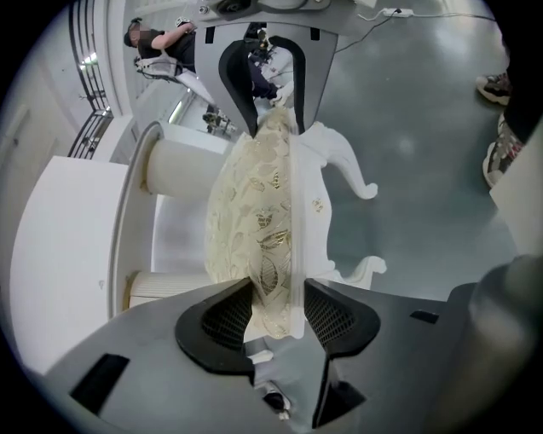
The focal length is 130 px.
### So which is further, point (185, 156) or point (268, 235)?
point (185, 156)

### Tell me if point (269, 279) is nearer to the camera than 20 cm.
yes

### How far is point (185, 156) away from point (268, 235)? A rough figure will do.
about 63 cm

